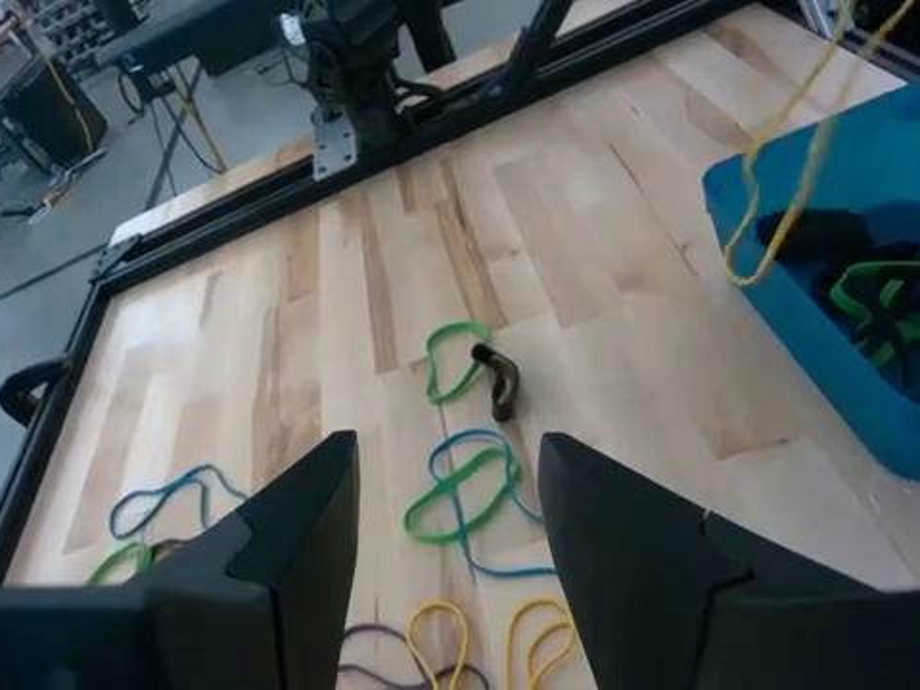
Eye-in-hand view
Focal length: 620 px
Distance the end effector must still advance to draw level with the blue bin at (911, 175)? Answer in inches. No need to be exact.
The blue bin at (911, 175) is 10 in ahead.
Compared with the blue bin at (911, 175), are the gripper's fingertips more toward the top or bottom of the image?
The gripper's fingertips are nearer the bottom of the image than the blue bin at (911, 175).
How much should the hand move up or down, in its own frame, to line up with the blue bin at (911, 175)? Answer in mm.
Shift 30 mm up.
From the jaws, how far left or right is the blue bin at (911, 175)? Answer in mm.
Best guess: 281 mm to the right.
